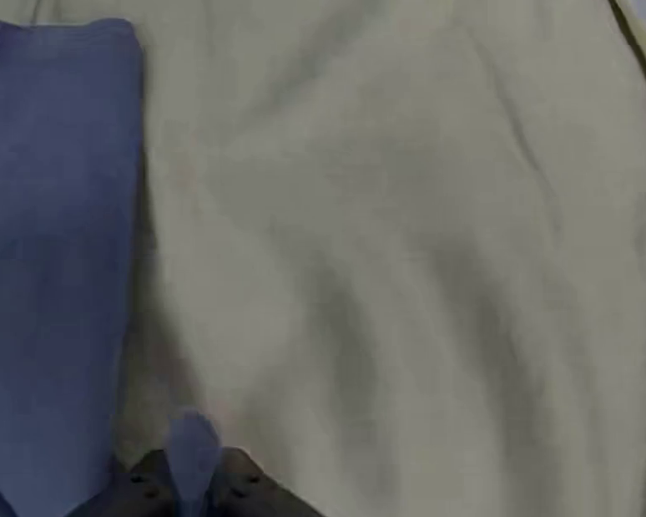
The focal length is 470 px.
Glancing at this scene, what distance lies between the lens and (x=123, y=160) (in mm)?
153

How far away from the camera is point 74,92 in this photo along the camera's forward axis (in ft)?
0.534

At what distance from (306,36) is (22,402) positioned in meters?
0.179

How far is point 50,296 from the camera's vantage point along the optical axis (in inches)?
5.11

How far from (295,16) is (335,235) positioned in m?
0.111

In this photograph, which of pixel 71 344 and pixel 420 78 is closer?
pixel 71 344

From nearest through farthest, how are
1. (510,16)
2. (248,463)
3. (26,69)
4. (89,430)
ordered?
(248,463)
(89,430)
(26,69)
(510,16)

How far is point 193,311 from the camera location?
0.134m

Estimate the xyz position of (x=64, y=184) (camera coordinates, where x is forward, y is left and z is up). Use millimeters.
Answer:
(144, 87, 26)

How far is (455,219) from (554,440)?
0.078 meters

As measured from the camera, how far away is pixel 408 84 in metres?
0.185

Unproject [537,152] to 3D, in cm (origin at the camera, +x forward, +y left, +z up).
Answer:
(18.0, -8.8, 4.1)

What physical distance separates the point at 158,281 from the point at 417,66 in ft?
0.452

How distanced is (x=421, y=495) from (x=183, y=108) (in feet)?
0.499

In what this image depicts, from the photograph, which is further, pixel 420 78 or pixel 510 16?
pixel 510 16

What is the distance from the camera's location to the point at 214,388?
126 mm

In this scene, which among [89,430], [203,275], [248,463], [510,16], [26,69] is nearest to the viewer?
[248,463]

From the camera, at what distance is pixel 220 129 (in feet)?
0.538

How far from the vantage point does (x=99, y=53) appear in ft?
0.569

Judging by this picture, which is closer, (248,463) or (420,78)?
(248,463)

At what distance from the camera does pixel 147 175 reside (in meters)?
0.152

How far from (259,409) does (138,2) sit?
190mm

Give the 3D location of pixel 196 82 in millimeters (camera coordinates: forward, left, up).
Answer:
(173, 47, 70)
